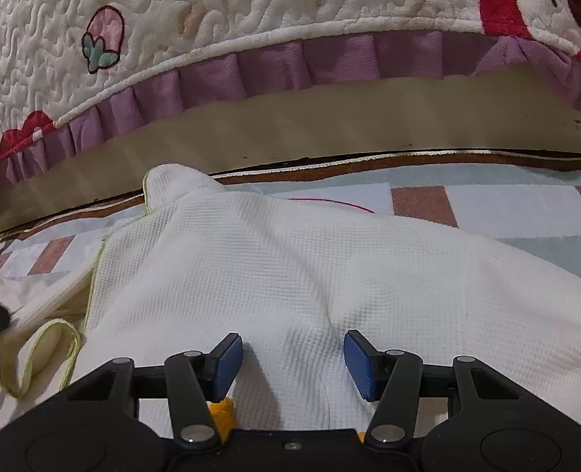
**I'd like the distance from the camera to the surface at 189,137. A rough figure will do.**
32 centimetres

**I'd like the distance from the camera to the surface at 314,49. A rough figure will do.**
24 centimetres

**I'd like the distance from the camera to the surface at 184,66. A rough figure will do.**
26 centimetres

